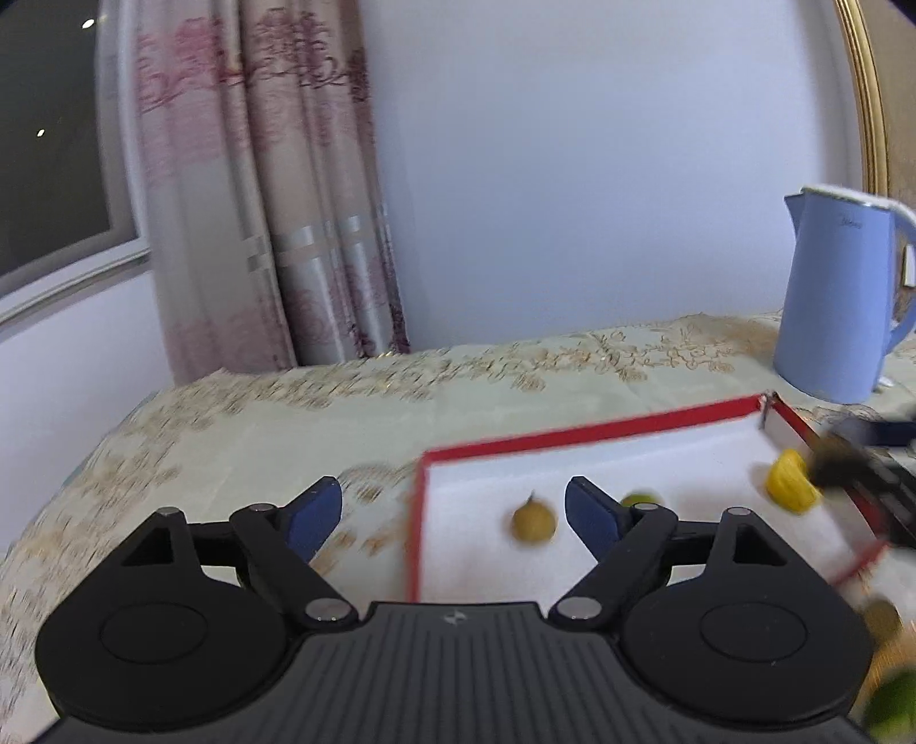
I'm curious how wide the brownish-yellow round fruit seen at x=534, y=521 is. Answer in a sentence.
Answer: I'd estimate 3.1 centimeters.
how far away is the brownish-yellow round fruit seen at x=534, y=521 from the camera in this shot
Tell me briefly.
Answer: 25.8 centimeters or so.
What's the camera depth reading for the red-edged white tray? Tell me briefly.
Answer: Roughly 32.5 centimeters from the viewpoint.
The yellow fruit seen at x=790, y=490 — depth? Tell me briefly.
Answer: 23.4 centimeters or so.
